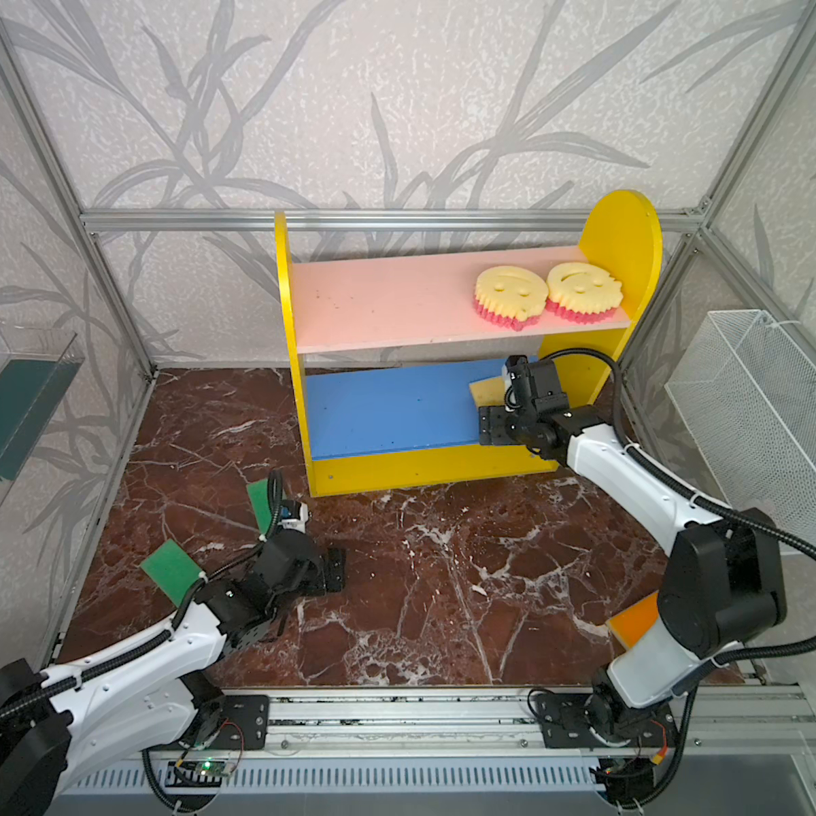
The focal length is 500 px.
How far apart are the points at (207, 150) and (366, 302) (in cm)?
42.9
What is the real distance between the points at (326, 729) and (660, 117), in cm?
113.3
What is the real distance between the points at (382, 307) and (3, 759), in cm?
64.2
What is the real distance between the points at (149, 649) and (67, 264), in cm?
77.5
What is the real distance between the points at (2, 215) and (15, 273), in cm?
8.8
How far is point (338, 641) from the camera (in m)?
0.83
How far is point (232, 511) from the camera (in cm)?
98.8
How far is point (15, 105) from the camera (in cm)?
78.9
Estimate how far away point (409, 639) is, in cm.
83.4
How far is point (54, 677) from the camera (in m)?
0.45
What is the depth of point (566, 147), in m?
0.89
